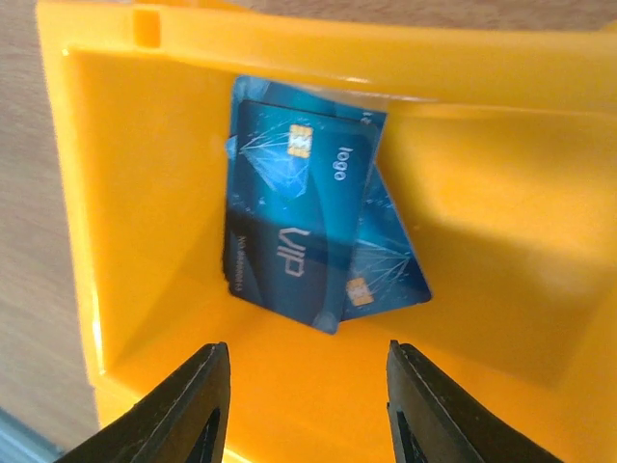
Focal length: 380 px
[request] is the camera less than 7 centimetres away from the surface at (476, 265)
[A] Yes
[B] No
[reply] B
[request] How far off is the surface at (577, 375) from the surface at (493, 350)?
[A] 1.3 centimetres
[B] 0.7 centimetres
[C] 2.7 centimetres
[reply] C
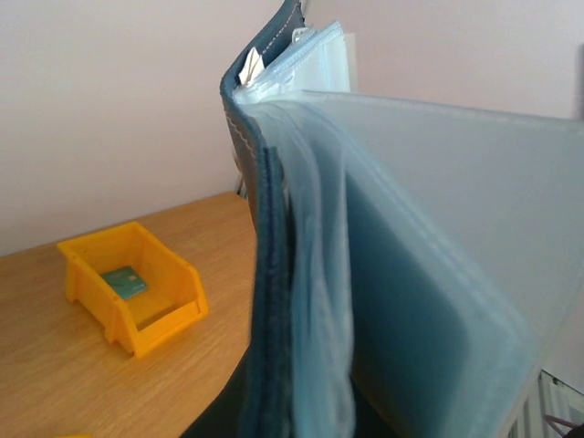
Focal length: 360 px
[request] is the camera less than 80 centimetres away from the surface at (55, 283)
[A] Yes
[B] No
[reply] A
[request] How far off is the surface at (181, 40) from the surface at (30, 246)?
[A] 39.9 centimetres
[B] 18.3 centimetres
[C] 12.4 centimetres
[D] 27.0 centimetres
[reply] A
